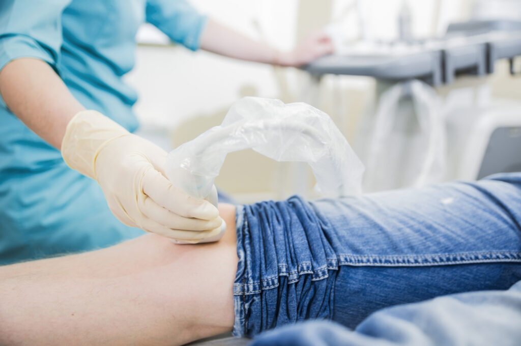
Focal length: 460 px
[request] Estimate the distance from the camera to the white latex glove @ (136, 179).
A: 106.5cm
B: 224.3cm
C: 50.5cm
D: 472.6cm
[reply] C
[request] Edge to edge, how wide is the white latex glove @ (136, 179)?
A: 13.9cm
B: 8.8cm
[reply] B
